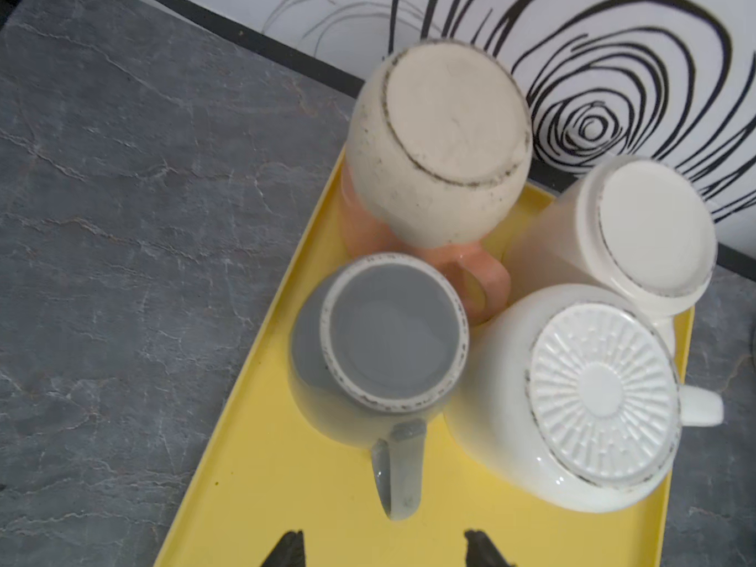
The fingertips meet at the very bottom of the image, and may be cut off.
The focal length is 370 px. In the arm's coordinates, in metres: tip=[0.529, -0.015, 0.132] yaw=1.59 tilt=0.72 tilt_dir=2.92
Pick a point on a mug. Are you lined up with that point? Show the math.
Mug: pixel (380, 337)
Spot straight below the gripper: (338, 484)
Gap right in the image ≈ 0.003 m
Gap up in the image ≈ 0.056 m
Image right, in the arm's axes = (cos(yaw), sin(yaw)) = (cos(1.59), sin(1.59)) = (-0.019, 1.000)
Image up, in the arm's axes = (-sin(yaw), cos(yaw)) = (-1.000, -0.019)
Move = gap right × image right + gap up × image up = 0.003 × (-0.019, 1.000) + 0.056 × (-1.000, -0.019) = (-0.056, 0.002) m
Target = tip + move = (0.529, -0.015) + (-0.056, 0.002) = (0.473, -0.013) m
Distance to move = √((-0.056)² + 0.002²) = 0.056 m
Lined up (within 0.02 m)? 0.056 ≥ 0.02, so no
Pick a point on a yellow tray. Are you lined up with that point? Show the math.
Yellow tray: pixel (277, 480)
Spot straight below the gripper: (338, 484)
Gap right in the image ≈ -0.034 m
Gap up in the image ≈ 0.004 m
Image right, in the arm's axes = (cos(yaw), sin(yaw)) = (cos(1.59), sin(1.59)) = (-0.019, 1.000)
Image up, in the arm's axes = (-sin(yaw), cos(yaw)) = (-1.000, -0.019)
Move = gap right × image right + gap up × image up = -0.034 × (-0.019, 1.000) + 0.004 × (-1.000, -0.019) = (-0.003, -0.034) m
Target = tip + move = (0.529, -0.015) + (-0.003, -0.034) = (0.526, -0.049) m
Distance to move = √((-0.003)² + (-0.034)²) = 0.034 m
Lined up (within 0.02 m)? 0.034 ≥ 0.02, so no
